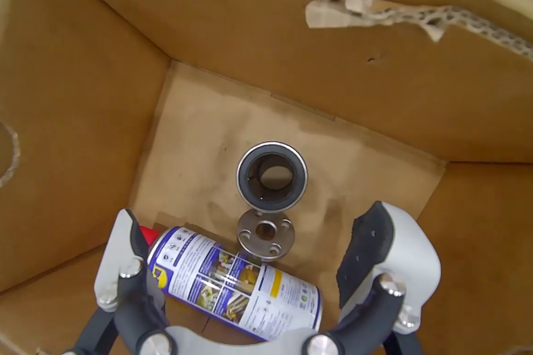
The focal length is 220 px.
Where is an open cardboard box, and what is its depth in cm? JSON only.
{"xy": [54, 148], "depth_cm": 14.9}
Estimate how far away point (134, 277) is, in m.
0.08
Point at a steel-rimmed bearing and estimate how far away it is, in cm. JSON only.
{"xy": [272, 175], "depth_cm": 21.2}
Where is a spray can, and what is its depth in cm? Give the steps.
Position in the image: (238, 286)
Endpoints: (220, 320), (248, 258)
Size in pixels = sqrt((248 - 220)^2 + (320 - 258)^2) = 68 px
Physical size ≈ 5.7 cm
Depth = focal length * physical size / size in pixels = 220 * 5.7 / 68 = 18.4 cm
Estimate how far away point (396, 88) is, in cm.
11.1
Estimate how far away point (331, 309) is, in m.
0.24
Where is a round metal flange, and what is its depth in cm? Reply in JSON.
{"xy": [266, 237], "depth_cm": 20.8}
